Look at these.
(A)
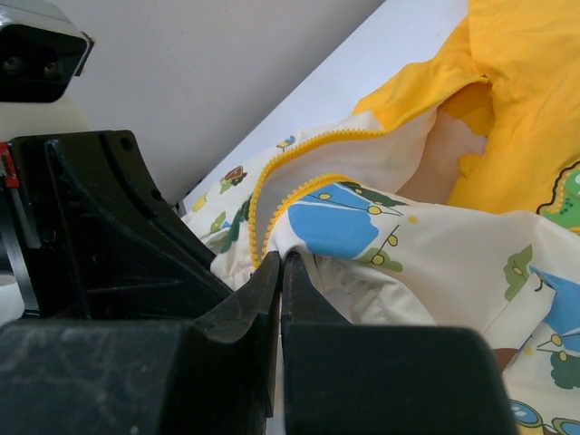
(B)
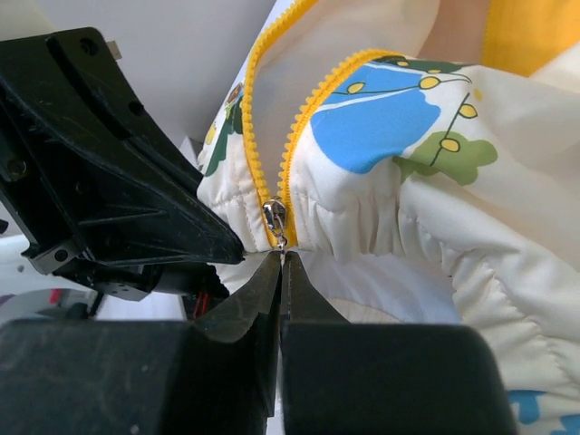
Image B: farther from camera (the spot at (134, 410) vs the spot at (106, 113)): the spot at (106, 113)
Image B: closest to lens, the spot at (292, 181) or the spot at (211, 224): the spot at (292, 181)
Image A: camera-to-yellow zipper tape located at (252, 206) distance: 18.4cm
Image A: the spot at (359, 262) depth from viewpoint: 15.4cm
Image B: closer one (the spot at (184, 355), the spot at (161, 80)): the spot at (184, 355)
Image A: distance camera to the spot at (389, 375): 3.1cm
